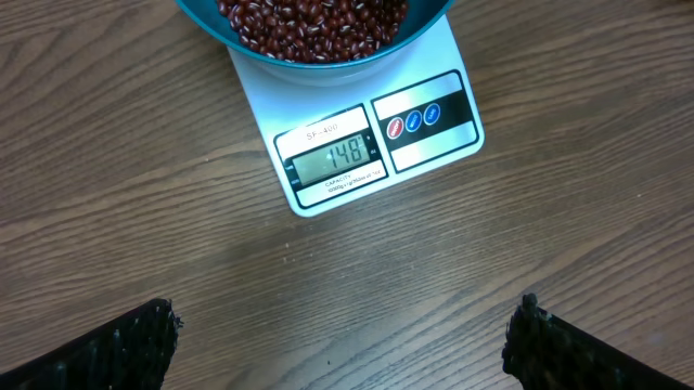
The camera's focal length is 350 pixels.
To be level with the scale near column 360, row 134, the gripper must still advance 173 millimetres.
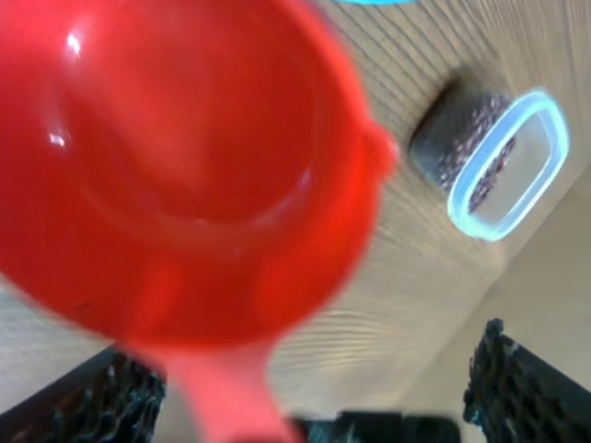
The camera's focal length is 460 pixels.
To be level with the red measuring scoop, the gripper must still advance 39 millimetres.
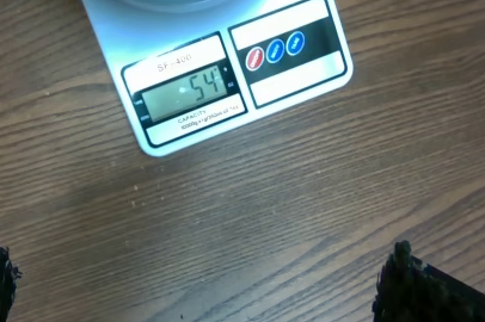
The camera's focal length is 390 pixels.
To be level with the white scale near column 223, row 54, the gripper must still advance 175 millimetres.
